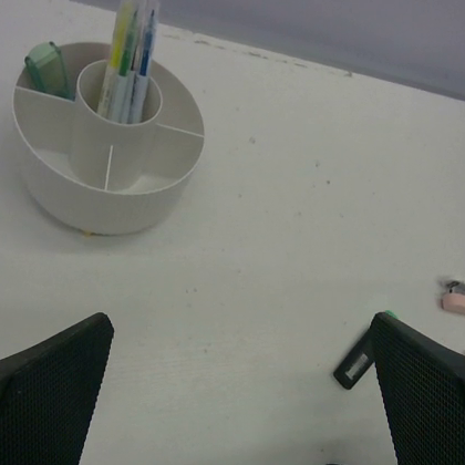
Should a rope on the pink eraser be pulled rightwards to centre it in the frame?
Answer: no
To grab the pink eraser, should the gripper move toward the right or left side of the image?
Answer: right
